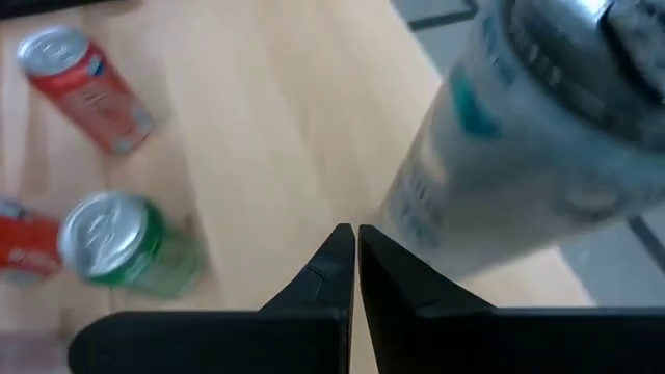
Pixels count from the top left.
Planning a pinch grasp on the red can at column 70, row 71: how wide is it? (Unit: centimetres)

About 5.9 centimetres

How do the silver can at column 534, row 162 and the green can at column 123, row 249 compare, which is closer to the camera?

The silver can

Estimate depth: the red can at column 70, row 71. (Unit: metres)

About 0.277 metres

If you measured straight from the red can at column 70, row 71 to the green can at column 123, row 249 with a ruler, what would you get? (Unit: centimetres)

About 17.1 centimetres

